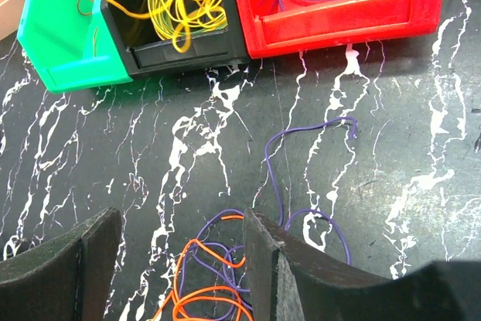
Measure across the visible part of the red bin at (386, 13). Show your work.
Real size ≈ 12.1 cm
Edge pixels: (241, 22), (438, 22)
Size in the image = 438 - 241 = 197 px
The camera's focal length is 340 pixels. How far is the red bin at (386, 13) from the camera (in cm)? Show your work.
Distance from the camera = focal length × real size / size in the image = 340 × 12.1 / 197 = 20.9 cm
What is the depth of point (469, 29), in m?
0.214
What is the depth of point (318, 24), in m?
0.225
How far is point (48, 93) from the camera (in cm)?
43.7
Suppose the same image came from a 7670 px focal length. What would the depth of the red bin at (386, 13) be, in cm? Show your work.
Distance from the camera = focal length × real size / size in the image = 7670 × 12.1 / 197 = 471.1 cm
